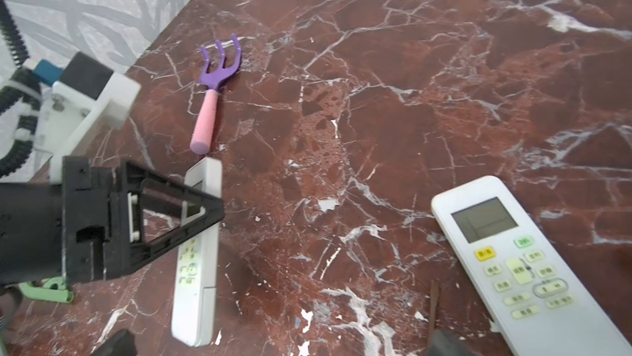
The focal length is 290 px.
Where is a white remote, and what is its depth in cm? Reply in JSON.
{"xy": [572, 351], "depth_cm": 17.5}
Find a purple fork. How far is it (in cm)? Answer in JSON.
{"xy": [212, 79], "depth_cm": 46.8}
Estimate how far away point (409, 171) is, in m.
0.282
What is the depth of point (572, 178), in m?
0.231
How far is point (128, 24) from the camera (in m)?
0.674
